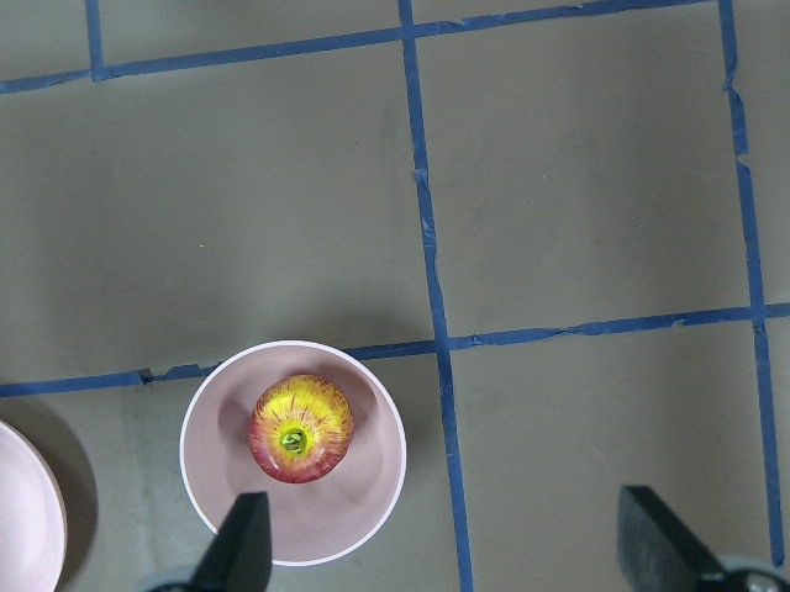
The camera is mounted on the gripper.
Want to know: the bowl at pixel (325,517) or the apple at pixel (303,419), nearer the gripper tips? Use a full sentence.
Looking at the bowl at pixel (325,517) and the apple at pixel (303,419), the one closer to the robot's fingers is the apple.
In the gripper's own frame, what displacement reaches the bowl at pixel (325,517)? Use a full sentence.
The hand-frame displacement from the fingertips to the bowl at pixel (325,517) is 66 mm left, 127 mm down and 248 mm forward.
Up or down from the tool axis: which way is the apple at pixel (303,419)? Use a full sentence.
To aim directly at the apple at pixel (303,419), the end effector must shift, in its own frame, down.
